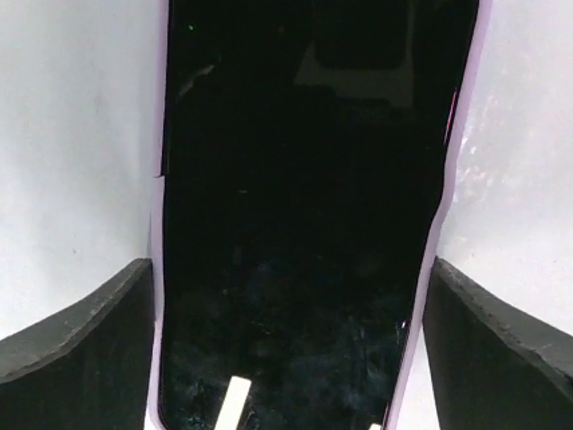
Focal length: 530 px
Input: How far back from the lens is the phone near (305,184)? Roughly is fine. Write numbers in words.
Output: fourteen centimetres
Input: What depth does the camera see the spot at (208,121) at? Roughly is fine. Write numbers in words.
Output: fourteen centimetres
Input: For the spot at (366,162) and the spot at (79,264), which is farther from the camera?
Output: the spot at (79,264)
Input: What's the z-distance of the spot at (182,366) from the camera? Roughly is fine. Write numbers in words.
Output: sixteen centimetres
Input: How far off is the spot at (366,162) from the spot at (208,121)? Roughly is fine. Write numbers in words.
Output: four centimetres
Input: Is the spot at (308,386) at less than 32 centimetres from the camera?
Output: yes
